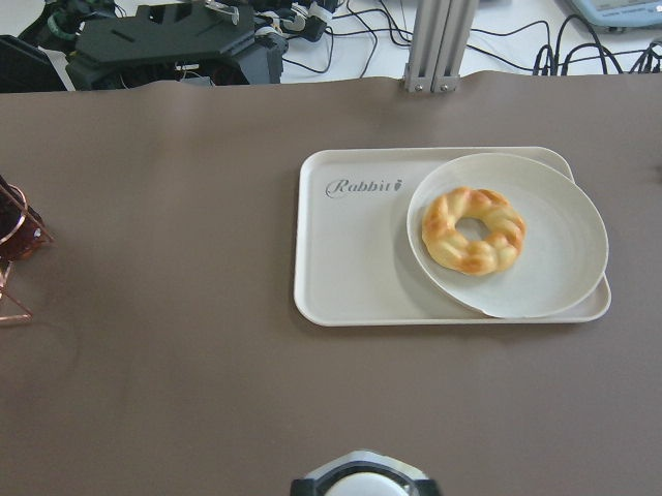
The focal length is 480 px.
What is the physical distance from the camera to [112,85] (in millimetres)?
683

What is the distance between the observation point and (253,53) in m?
0.657

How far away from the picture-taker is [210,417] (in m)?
0.430

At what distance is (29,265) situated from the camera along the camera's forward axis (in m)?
0.518

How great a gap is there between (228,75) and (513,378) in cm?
52.6

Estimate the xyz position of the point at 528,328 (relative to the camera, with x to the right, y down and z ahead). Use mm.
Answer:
(190, 75, 465)

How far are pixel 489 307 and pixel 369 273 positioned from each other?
4.85 inches

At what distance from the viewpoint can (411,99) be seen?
635 millimetres

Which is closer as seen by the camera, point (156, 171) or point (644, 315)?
point (644, 315)

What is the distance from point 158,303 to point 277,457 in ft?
0.643

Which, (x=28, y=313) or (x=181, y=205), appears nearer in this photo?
(x=28, y=313)

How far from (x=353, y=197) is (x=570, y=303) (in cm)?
25.0

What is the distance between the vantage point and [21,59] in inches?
25.61

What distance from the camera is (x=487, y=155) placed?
0.565 m

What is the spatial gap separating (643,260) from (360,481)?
474 millimetres

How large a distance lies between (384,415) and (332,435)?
0.049 meters

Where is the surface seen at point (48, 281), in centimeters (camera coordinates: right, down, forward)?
(-29.9, 3.3, 50.7)

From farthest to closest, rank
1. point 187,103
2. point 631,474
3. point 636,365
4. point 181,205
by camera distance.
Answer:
point 187,103, point 181,205, point 636,365, point 631,474

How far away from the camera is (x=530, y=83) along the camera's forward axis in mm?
646

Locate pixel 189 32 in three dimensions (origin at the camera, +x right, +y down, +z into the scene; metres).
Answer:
(-0.203, -0.313, 0.688)

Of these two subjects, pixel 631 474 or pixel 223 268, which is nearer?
pixel 631 474

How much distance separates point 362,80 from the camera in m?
0.658

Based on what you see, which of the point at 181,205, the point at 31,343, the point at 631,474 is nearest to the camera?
the point at 631,474
